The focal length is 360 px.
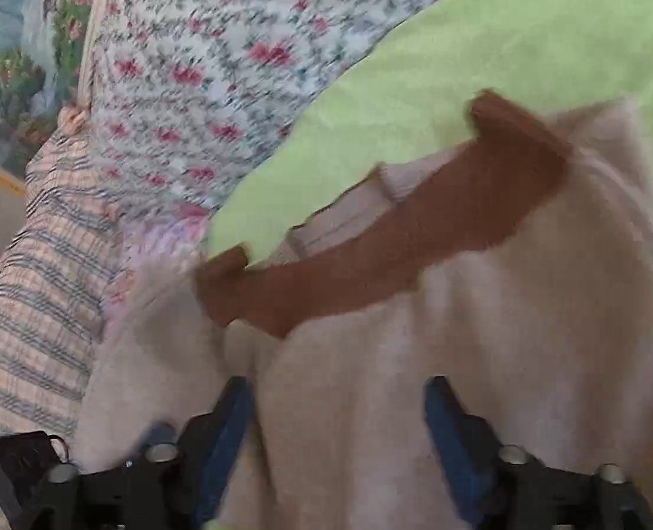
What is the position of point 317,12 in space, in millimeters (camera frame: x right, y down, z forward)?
(-12, -269, 319)

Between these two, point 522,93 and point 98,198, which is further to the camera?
point 98,198

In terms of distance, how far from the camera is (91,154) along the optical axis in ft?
2.054

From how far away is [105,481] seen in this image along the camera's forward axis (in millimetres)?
64

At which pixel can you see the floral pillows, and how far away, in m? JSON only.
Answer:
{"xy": [246, 20], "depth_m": 0.334}

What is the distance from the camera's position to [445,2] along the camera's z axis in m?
0.250

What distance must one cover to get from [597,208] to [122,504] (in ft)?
0.614

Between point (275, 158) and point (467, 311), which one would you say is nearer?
point (467, 311)

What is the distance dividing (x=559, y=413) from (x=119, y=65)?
0.593 m

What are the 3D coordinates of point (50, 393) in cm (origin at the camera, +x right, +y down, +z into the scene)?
(-55.5, 24.2, 53.9)

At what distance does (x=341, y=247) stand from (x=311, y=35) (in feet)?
0.803

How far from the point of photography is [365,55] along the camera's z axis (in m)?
0.351

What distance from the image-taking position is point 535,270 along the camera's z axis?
145 mm

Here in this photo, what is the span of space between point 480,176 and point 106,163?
68.5cm

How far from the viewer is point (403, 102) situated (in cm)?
29.7

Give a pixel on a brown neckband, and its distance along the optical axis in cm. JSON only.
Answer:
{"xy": [388, 249], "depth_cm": 24.9}

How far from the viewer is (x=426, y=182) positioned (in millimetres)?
242

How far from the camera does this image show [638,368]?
0.077 meters

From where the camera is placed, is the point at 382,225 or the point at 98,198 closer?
the point at 382,225

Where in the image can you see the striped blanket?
(22,302)
